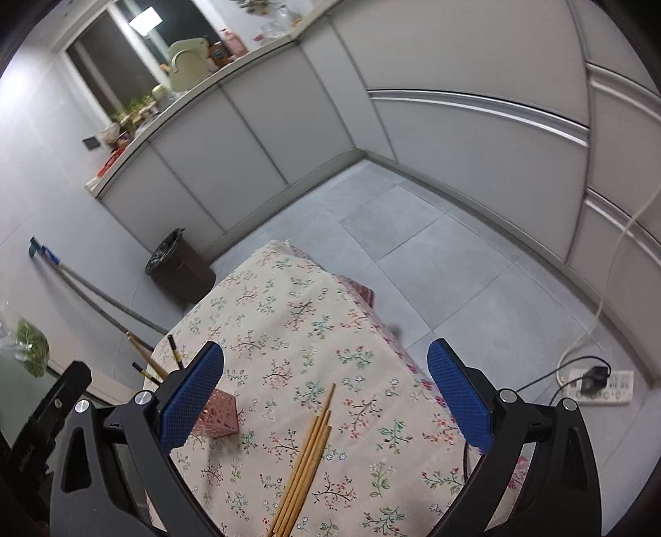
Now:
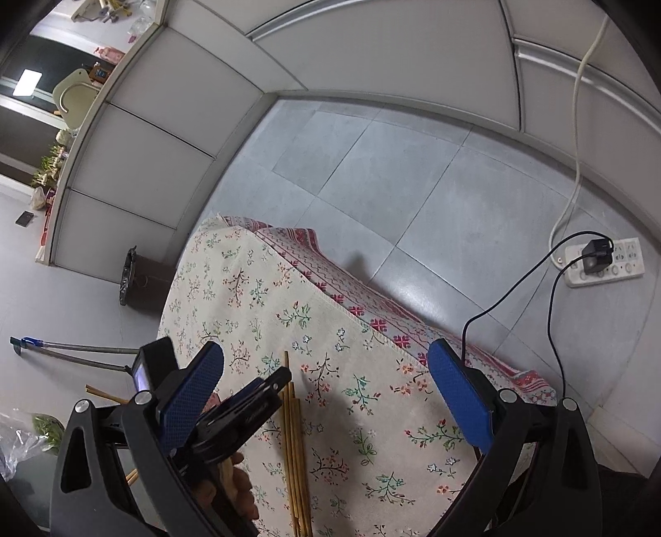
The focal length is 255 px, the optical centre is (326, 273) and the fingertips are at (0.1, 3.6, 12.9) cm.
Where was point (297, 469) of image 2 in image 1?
[298, 488]
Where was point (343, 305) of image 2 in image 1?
[403, 361]
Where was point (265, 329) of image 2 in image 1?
[319, 359]
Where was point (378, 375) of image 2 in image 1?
[415, 422]
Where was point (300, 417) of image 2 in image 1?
[325, 442]
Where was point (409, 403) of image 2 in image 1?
[433, 450]
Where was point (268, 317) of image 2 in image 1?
[326, 350]
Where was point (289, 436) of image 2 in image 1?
[305, 456]
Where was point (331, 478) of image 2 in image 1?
[332, 503]
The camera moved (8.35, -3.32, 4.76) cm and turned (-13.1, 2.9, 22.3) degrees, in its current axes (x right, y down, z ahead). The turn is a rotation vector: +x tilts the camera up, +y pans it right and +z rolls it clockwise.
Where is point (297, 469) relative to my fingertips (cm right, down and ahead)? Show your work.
In image 1: (298, 488)
Lens distortion: too large to triangulate
Estimated depth ~ 23.9 cm
Right of the camera ~ -3.5 cm
Down from the camera ~ 23.8 cm
From the fingertips = (right, down, depth) - fingertips = (-3.5, 23.8, 23.9) - (0.1, 3.6, 12.9) = (-3.6, 20.2, 11.0) cm
If I closed now, would that point be between the fingertips? no
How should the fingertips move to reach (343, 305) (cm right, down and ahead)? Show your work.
In image 1: (403, 361)
Lens distortion: too large to triangulate
Estimated depth ~ 26.3 cm
Right of the camera = (x - centre x) * depth / focal length = (343 - 326) * 26.3 / 255 = 1.8 cm
Down from the camera = (y - centre y) * depth / focal length = (305 - 273) * 26.3 / 255 = 3.3 cm
From the fingertips = (right, down, depth) - fingertips = (1.8, 3.3, 26.3) - (0.1, 3.6, 12.9) = (1.7, -0.3, 13.4) cm
If I closed now, would that point be between the fingertips? no
